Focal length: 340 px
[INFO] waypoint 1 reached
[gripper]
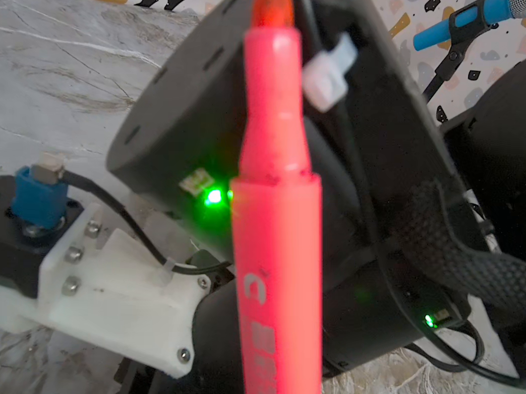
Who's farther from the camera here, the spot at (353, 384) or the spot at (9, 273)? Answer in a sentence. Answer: The spot at (353, 384) sits farther back.
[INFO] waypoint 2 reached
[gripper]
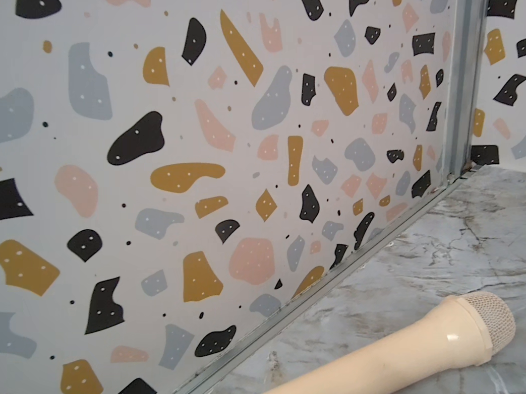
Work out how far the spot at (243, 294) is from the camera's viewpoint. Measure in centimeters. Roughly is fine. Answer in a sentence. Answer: The spot at (243, 294) sits about 36 cm away.
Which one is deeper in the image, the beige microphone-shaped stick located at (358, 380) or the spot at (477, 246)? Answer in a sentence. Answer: The spot at (477, 246) is further.
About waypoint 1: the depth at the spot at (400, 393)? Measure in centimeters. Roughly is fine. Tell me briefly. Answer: Maybe 29 cm.
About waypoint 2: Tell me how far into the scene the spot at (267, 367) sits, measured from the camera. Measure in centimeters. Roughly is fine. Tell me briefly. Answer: Maybe 27 cm.
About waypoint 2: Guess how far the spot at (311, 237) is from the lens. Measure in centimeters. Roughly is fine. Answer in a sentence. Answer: I'd say 41 cm.
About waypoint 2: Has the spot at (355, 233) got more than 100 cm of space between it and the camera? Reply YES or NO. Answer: NO
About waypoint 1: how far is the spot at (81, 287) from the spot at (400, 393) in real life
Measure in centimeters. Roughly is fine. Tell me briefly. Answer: Somewhere around 29 cm.
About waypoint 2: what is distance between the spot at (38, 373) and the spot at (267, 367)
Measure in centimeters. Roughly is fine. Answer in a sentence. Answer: That's roughly 17 cm.
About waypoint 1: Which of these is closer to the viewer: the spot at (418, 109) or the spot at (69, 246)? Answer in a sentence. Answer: The spot at (418, 109) is in front.
